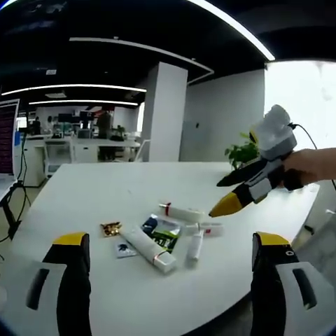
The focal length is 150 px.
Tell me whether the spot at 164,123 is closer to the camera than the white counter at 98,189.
No.
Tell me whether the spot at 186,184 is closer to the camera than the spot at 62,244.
No.
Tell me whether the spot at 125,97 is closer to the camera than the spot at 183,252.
No.
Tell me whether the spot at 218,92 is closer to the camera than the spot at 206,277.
No.
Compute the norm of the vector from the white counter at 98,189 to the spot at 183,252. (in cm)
49.2
